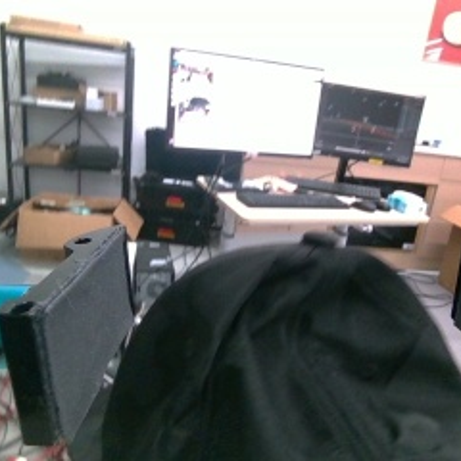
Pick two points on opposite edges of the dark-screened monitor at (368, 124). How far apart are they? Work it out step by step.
Actual size ≈ 29.1 cm
Endpoints: (363, 159), (373, 90)
Size in the image = √((373 − 363)² + (159 − 90)²) = 70 px
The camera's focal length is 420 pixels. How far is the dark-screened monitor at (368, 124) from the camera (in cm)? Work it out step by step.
Distance = focal length × actual size / size in the image = 420 × 29.1 / 70 = 174.6 cm
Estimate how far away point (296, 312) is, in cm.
18.6
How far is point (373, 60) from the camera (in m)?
2.936
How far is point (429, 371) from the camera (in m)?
0.206
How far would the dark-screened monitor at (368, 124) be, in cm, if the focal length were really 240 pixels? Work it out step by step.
Distance = focal length × actual size / size in the image = 240 × 29.1 / 70 = 99.8 cm
